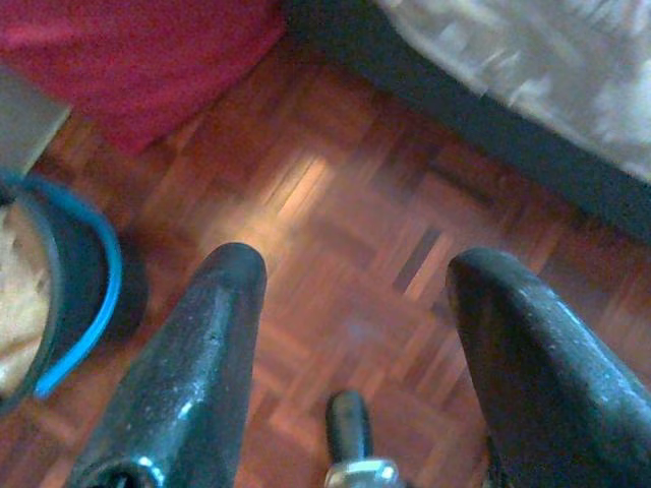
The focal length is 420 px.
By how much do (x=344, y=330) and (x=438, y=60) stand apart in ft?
1.440

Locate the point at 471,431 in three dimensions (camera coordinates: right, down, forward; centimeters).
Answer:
(24.5, 31.2, 68.6)

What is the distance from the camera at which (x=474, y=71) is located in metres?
0.516

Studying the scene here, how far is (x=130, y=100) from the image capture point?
59.2cm

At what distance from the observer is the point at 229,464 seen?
69 mm

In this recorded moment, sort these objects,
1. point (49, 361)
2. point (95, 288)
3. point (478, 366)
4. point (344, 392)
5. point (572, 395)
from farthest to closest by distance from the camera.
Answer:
point (344, 392) → point (95, 288) → point (49, 361) → point (478, 366) → point (572, 395)

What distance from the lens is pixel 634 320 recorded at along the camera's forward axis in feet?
2.284

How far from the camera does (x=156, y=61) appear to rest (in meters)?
0.565

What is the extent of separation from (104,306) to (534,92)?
599mm

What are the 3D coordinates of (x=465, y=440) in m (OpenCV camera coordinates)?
(0.235, 0.327, 0.685)

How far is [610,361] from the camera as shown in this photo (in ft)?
0.198

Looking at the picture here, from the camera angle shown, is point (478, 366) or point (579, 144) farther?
point (579, 144)

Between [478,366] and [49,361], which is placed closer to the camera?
[478,366]

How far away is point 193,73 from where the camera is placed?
24.90 inches

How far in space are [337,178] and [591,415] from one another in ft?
2.237

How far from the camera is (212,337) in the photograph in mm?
63

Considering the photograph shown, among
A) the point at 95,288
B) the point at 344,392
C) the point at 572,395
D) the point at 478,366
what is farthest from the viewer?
the point at 344,392

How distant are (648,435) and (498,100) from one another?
56.4cm

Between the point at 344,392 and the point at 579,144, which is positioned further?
the point at 344,392

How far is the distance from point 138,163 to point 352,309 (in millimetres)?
465

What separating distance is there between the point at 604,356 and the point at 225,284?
0.062 metres

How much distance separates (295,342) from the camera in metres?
0.707

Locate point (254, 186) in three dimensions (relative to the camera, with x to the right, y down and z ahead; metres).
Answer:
(-0.124, -0.104, 0.728)
